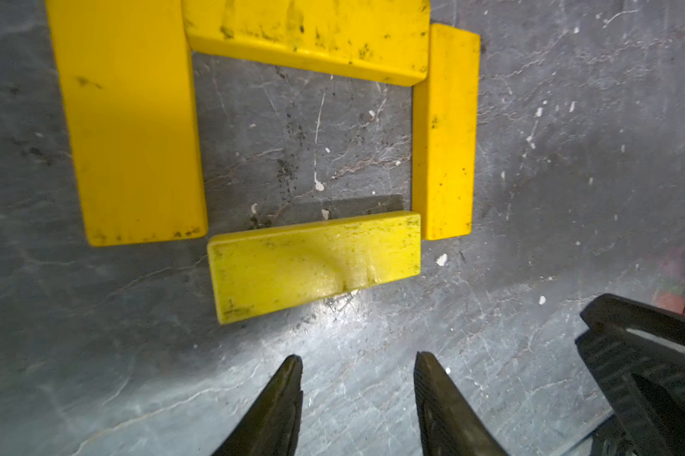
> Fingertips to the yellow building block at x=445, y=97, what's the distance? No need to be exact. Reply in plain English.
About 114 millimeters straight-line.
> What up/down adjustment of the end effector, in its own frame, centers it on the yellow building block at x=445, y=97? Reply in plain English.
It's 83 millimeters up in the gripper's frame.
